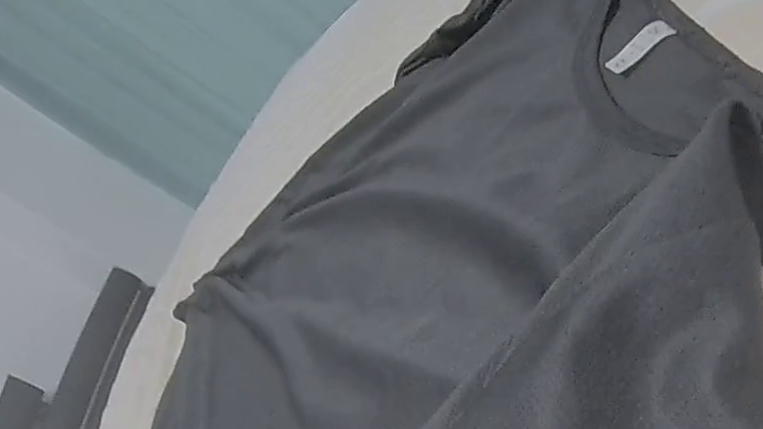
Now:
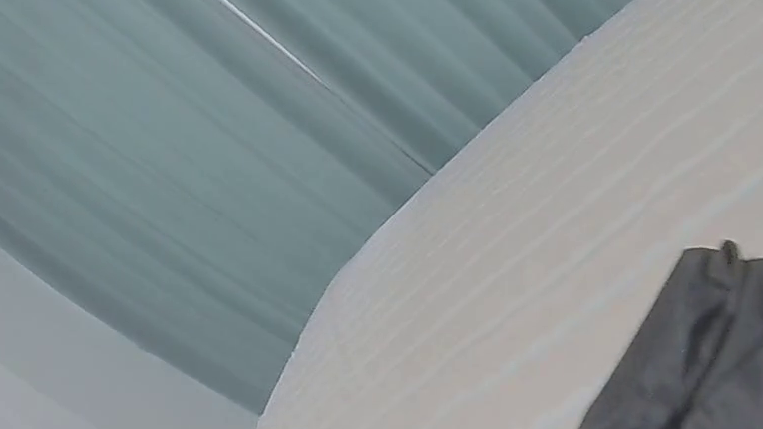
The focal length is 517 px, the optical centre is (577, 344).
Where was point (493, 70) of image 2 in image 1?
out of view
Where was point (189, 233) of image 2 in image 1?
[155, 33]
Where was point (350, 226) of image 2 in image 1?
[312, 25]
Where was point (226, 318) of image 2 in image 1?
[188, 119]
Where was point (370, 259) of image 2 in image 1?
[325, 43]
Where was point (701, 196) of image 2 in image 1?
out of view
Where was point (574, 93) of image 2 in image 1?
out of view
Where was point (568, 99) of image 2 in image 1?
out of view
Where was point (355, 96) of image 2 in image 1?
out of view
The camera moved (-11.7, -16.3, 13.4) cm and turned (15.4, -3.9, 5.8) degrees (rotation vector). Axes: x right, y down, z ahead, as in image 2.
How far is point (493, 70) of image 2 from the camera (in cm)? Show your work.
Same point in image 1: out of view, so can't triangulate
Depth by eye: about 130.8 cm
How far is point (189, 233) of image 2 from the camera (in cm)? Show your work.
Same point in image 1: (155, 33)
Lens distortion: too large to triangulate
Depth by eye: about 161.1 cm
